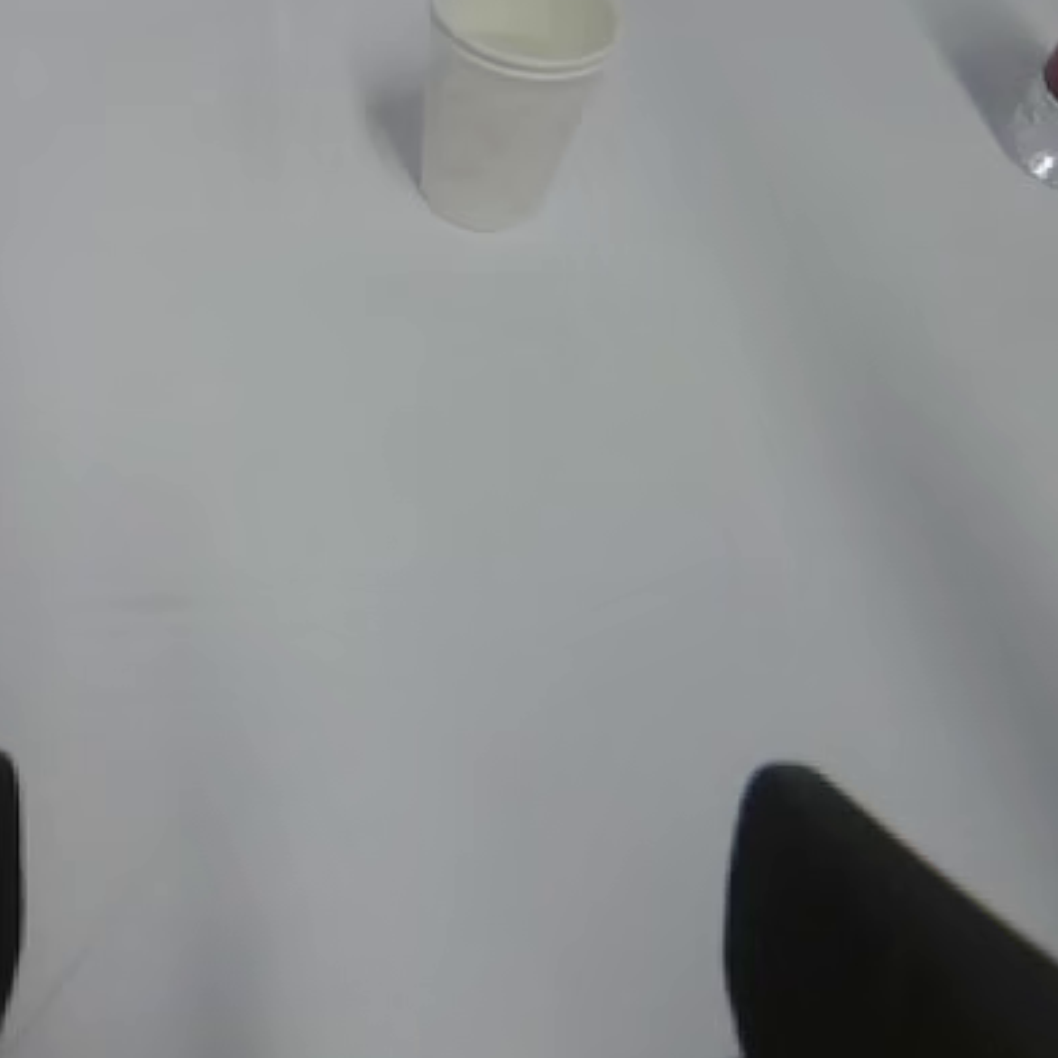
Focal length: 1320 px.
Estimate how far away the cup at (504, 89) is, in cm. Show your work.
Physical size ≈ 5.8 cm
Opposite edges: (426, 84), (590, 95)
Apparent size = sqrt((590 - 426)^2 + (95 - 84)^2) = 164 px
Distance from the camera = focal length * physical size / apparent size = 1320 * 5.8 / 164 = 46.7 cm
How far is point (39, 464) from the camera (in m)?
0.41
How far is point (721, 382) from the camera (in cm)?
46.8
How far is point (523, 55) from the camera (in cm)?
48.1
